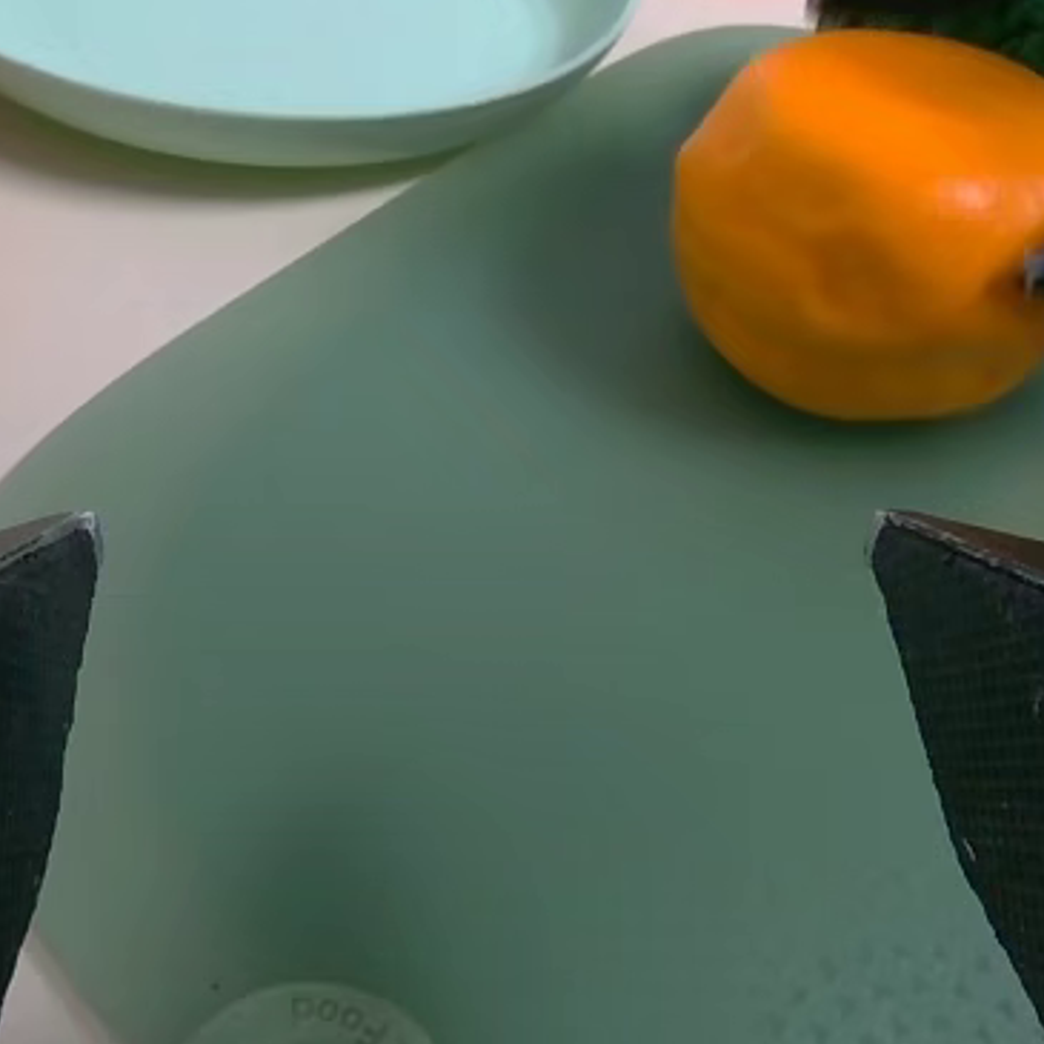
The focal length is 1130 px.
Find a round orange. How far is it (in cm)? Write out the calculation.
Pixel: (876, 175)
Endpoints: (683, 153), (1019, 276)
Size in pixels = sqrt((1019 - 683)**2 + (276 - 153)**2) = 358 px
Physical size ~ 5.6 cm
Distance from the camera = focal length * physical size / size in pixels = 1130 * 5.6 / 358 = 17.7 cm
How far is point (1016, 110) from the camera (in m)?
0.187
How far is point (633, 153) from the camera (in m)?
0.273
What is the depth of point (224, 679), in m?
0.165
